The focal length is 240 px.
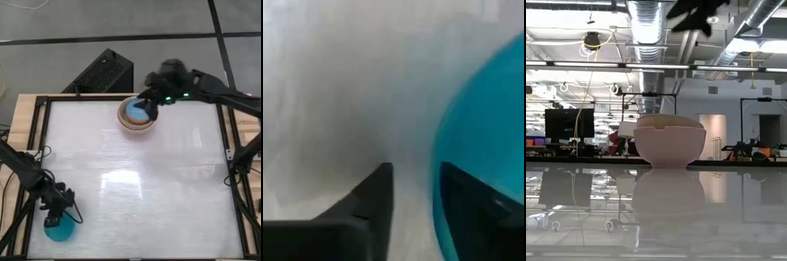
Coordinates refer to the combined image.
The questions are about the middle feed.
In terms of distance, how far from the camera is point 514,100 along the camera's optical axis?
0.117 metres

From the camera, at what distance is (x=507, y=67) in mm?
119

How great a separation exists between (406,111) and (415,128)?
0.011m

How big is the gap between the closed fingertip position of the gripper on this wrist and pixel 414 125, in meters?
0.027

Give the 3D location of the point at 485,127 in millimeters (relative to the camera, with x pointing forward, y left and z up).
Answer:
(117, -46, 1)

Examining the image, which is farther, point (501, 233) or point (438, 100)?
point (438, 100)

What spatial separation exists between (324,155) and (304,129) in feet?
0.052

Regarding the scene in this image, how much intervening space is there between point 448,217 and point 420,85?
6.5 centimetres

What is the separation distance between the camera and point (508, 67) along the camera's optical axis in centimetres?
11.9

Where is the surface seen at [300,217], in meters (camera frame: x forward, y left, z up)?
(0.116, 0.046, -0.043)

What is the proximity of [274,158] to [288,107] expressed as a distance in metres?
0.025

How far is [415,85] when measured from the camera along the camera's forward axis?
12.0 centimetres

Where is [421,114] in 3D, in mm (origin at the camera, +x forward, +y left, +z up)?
(123, -15, 9)

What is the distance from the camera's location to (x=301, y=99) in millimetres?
107

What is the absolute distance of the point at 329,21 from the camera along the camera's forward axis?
103 mm

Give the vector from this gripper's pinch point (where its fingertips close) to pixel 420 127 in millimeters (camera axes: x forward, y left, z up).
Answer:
(15, -4, 22)

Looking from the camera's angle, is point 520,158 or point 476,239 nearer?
point 476,239

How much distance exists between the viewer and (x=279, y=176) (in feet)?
0.366

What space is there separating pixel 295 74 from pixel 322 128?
2.7 cm

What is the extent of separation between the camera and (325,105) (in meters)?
0.109

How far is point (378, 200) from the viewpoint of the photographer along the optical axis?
0.071 metres

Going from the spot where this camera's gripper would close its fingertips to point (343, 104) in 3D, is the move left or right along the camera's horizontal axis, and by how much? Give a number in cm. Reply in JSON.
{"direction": "left", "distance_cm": 3.4}

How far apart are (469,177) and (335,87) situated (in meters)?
0.070

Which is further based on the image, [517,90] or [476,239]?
[517,90]
